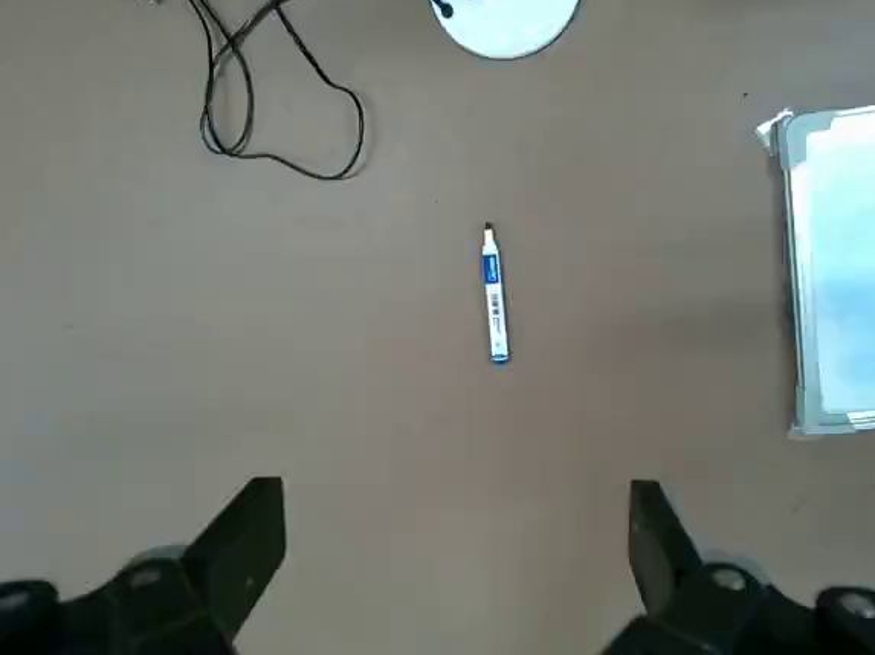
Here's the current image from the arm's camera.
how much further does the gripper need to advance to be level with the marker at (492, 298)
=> Around 41.9 centimetres
